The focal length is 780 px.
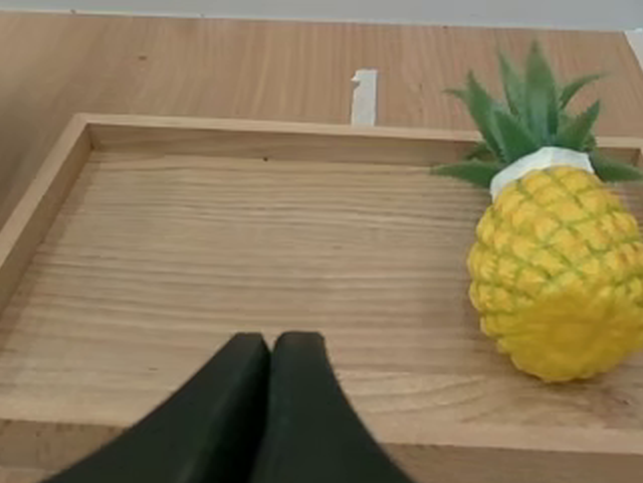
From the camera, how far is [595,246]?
0.224 m

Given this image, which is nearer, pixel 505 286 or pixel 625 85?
pixel 505 286

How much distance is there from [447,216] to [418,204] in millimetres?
13

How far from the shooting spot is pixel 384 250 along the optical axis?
0.309m

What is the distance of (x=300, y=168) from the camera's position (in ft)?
1.144

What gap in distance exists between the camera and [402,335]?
0.908ft

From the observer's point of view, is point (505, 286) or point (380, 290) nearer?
point (505, 286)

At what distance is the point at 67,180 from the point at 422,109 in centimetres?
17.8

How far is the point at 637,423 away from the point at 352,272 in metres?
0.112

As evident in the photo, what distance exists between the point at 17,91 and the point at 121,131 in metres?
0.104

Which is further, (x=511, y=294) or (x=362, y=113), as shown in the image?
(x=362, y=113)

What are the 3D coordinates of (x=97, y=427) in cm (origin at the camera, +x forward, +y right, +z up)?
(23.5, -6.4, -5.3)

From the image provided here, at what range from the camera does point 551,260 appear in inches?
8.88

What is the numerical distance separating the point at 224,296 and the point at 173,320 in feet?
0.066

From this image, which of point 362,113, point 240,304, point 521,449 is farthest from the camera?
point 362,113

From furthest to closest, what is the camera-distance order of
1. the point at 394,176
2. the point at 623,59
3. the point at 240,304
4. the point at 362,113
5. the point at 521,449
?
the point at 623,59 → the point at 362,113 → the point at 394,176 → the point at 240,304 → the point at 521,449

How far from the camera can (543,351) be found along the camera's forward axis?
240mm

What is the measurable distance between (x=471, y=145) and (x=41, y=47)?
0.268 m

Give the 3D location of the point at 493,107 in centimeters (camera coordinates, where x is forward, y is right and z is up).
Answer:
(28.4, 6.4, 5.0)

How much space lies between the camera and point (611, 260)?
223mm

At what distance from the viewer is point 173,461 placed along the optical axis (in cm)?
7.6

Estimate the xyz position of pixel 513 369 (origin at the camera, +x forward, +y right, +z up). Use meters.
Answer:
(0.266, 0.065, -0.043)

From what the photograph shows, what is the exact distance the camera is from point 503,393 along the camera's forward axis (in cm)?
25.8
